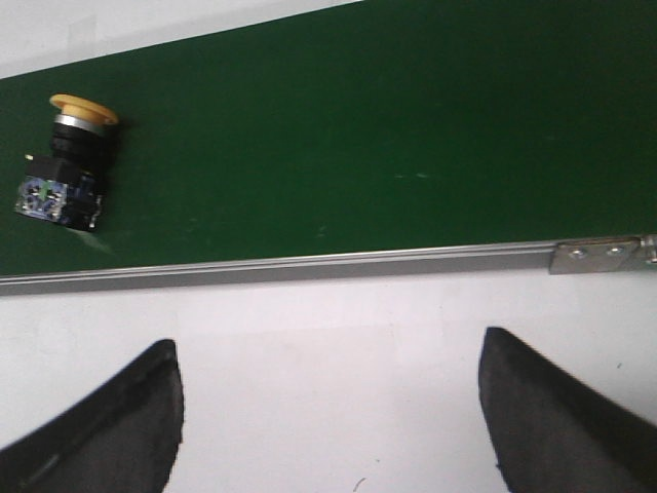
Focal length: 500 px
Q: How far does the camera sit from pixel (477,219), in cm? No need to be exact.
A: That's 24 centimetres.
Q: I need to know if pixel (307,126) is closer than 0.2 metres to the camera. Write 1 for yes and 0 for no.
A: 0
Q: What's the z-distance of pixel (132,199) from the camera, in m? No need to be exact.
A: 0.31 metres or so.
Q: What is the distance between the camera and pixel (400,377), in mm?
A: 304 millimetres or so.
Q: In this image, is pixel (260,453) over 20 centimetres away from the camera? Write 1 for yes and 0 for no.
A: 1
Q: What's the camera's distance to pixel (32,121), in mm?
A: Roughly 359 millimetres from the viewpoint.
